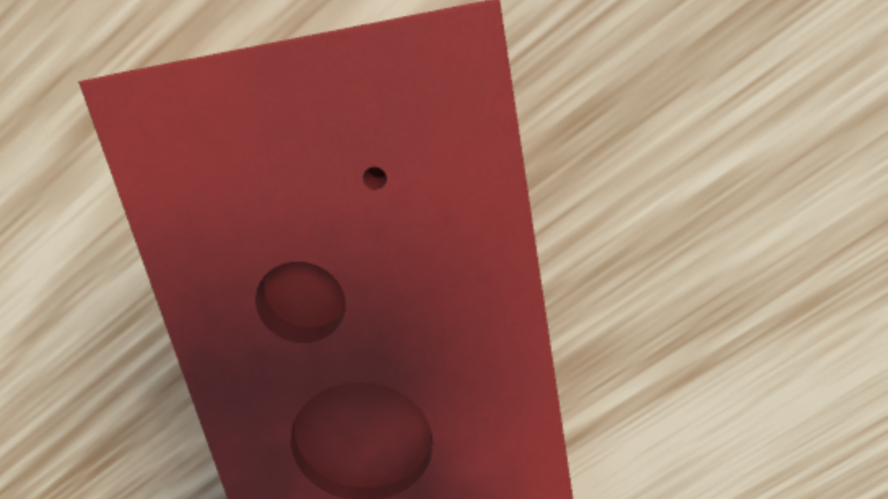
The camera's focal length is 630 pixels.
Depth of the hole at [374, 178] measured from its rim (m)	0.008 meters
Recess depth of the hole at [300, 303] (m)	0.006 meters
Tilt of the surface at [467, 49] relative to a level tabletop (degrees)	0 deg
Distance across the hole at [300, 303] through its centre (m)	0.016 meters
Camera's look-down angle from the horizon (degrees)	68 deg
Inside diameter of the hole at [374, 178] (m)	0.004 meters
